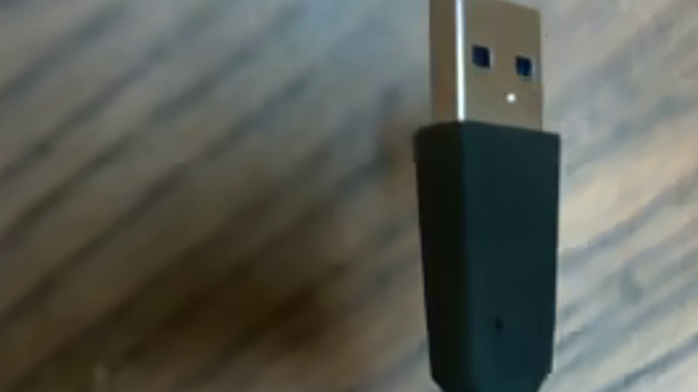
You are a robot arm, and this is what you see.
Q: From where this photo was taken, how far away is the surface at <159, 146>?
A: 5.0 in
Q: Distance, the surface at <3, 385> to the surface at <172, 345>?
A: 0.9 in
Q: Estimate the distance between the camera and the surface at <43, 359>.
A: 5.0 in
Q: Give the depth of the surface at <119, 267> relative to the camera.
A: 5.0 in
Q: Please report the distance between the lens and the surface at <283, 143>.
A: 5.0 in
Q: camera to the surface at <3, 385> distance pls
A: 5.0 in
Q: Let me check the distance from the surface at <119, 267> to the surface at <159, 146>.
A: 0.7 in
